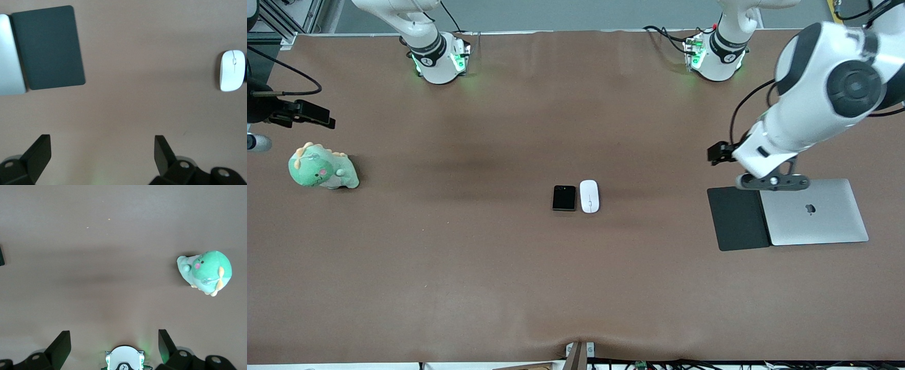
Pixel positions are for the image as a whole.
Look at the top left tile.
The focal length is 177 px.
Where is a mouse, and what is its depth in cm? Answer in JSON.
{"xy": [233, 69], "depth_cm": 45.2}
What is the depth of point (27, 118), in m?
0.524
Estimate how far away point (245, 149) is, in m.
0.550
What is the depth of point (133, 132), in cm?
53.5
